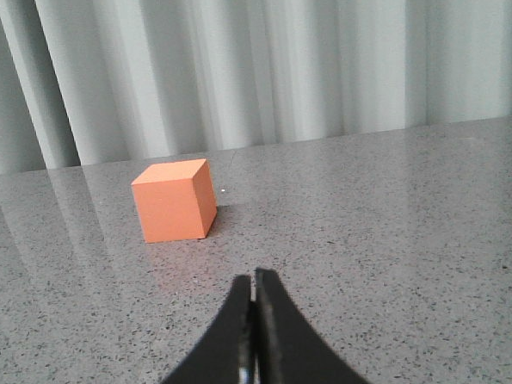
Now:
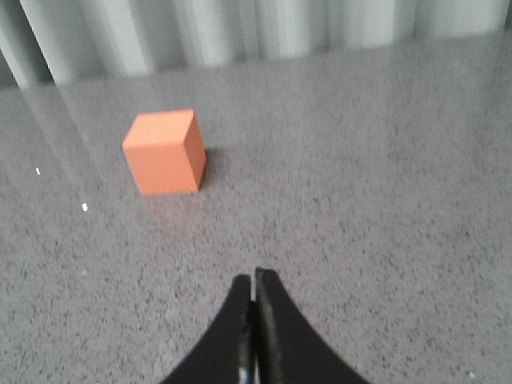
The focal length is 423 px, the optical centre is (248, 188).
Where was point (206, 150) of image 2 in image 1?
[218, 206]
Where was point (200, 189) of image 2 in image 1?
[208, 237]
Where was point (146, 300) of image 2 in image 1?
[133, 332]
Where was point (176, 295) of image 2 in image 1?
[168, 327]
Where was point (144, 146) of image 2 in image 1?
[152, 185]
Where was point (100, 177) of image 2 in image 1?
[106, 230]
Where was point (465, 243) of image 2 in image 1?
[504, 275]
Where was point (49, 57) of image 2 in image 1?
[79, 142]
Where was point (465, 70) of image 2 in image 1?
[482, 143]
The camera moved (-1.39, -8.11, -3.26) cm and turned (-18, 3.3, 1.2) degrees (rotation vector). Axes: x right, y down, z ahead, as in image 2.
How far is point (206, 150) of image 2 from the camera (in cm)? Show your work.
Same point in image 1: (218, 206)
Lens distortion: small
With the camera's turn undone = (218, 206) rotated by (18, -3.3, -1.2) degrees = (191, 71)
Disparity in y = 71 - 150 = -79 px
Pixels from centre = 71 - 188 = -117 px
Depth = (focal length * move down - pixels from centre * move ahead) / disparity = (423 * (-8.11) - (-117) * (-3.26)) / (-79) = (-3430.53 - 381.42) / (-79) = -3811.95 / (-79) = 48.3 cm
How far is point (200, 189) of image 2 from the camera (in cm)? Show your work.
Same point in image 1: (208, 237)
Lens distortion: small
With the camera's turn undone = (208, 237) rotated by (18, -3.3, -1.2) degrees = (182, 104)
Disparity in y = 104 - 189 = -85 px
Pixels from centre = 104 - 188 = -84 px
Depth = (focal length * move down - pixels from centre * move ahead) / disparity = (423 * (-8.11) - (-84) * (-3.26)) / (-85) = (-3430.53 - 273.84) / (-85) = -3704.37 / (-85) = 43.6 cm
